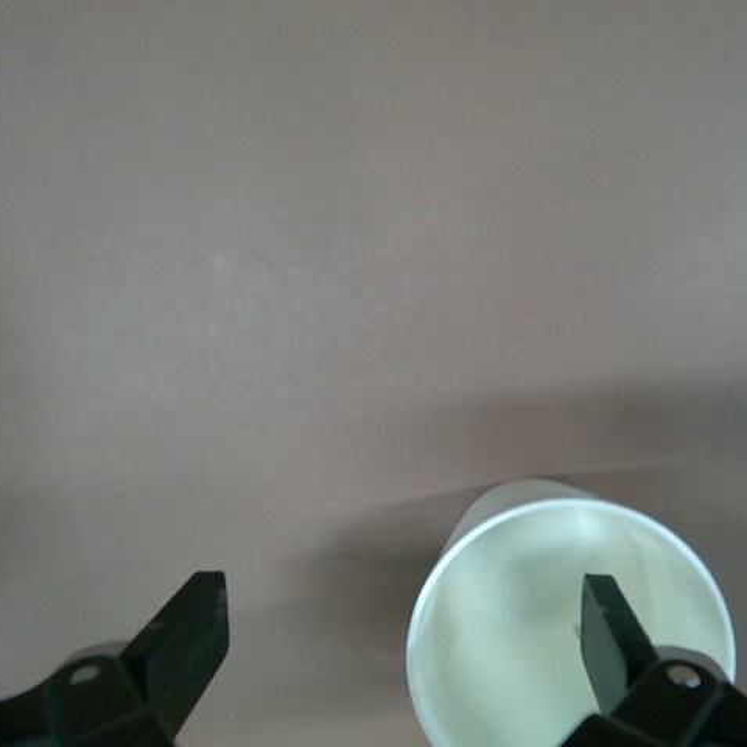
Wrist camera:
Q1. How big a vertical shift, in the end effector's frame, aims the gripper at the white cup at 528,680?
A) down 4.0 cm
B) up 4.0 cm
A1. A

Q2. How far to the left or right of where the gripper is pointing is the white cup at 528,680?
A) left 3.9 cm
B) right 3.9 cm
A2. B

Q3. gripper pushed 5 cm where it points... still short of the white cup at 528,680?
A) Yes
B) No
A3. B

